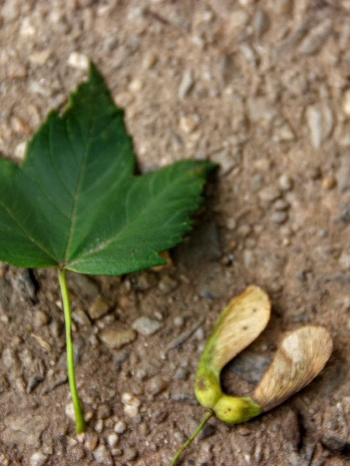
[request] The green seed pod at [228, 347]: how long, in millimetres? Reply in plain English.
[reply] In the real world, the longest dimension of the green seed pod at [228, 347] is about 37 millimetres.
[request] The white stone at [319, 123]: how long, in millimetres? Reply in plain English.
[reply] In the real world, the longest dimension of the white stone at [319, 123] is about 13 millimetres.
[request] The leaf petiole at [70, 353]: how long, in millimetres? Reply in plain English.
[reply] In the real world, the longest dimension of the leaf petiole at [70, 353] is about 46 millimetres.
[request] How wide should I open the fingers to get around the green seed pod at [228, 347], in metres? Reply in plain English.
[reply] The width across the green seed pod at [228, 347] works out to 0.010 metres.
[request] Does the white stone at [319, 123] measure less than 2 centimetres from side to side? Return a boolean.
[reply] True
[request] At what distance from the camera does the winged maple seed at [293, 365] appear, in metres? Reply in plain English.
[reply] The distance from the camera to the winged maple seed at [293, 365] is 0.244 metres.
